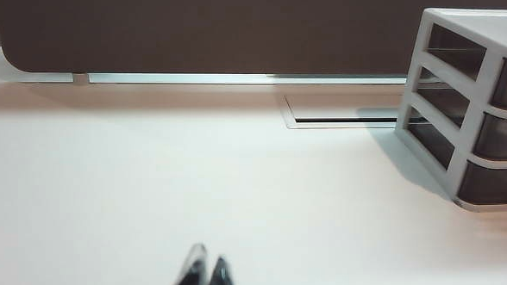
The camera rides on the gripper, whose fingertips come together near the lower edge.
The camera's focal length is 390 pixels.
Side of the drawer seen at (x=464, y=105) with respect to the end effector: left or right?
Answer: right
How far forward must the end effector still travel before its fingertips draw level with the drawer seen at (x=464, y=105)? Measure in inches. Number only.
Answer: 11.1
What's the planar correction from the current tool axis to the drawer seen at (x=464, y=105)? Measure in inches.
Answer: right by 8.7, down by 3.8
